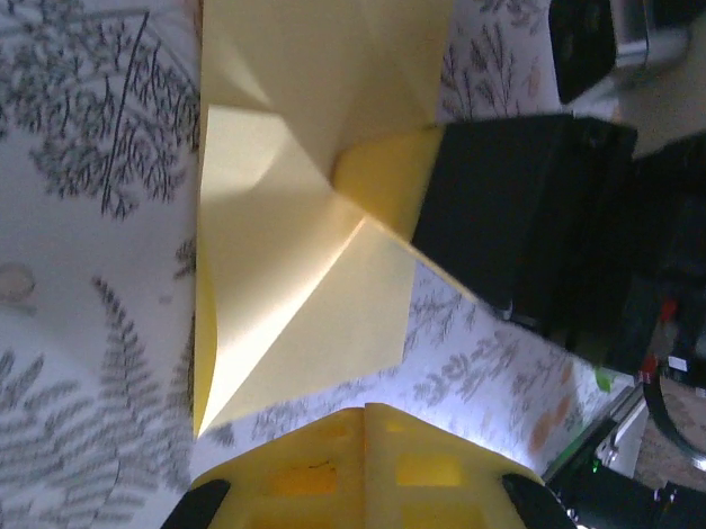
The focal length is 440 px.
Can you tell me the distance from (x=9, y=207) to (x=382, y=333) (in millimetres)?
133

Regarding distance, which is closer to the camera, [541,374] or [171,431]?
[171,431]

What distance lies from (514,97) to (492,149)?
11.4cm

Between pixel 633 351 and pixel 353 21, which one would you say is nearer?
pixel 633 351

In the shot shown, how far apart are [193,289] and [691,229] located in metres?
0.12

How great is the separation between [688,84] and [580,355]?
92 millimetres

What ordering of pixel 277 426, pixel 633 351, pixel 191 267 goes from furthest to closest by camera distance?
pixel 277 426, pixel 191 267, pixel 633 351

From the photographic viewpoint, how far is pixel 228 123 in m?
0.12

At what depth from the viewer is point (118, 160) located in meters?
0.10

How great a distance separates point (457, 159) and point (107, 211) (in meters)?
0.09

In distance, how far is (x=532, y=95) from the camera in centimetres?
22.5

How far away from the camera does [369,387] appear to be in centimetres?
18.9

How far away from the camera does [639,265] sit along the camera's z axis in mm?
104

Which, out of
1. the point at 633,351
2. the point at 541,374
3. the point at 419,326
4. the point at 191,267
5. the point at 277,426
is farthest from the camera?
the point at 541,374

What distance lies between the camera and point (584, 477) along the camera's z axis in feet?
1.39

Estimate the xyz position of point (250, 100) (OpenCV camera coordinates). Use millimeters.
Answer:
(-29, -46, 123)

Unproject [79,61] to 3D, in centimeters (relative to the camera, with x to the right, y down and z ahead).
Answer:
(-5.9, -4.4, 9.5)

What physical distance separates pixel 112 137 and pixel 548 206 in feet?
0.37

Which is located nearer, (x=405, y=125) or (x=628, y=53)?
(x=628, y=53)

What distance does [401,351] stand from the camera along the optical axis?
0.650 ft

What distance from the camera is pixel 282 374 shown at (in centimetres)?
15.3

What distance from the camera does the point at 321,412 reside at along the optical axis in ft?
0.56

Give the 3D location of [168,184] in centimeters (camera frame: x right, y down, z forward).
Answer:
(-4.8, -2.1, 11.3)
